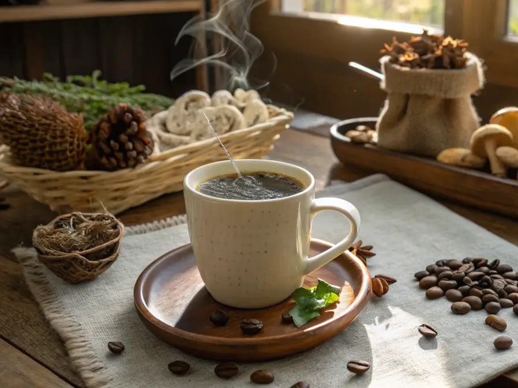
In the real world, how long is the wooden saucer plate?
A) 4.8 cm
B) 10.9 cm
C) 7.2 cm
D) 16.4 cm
D) 16.4 cm
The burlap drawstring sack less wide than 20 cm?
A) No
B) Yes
B) Yes
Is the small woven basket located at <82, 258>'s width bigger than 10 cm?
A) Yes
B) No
B) No
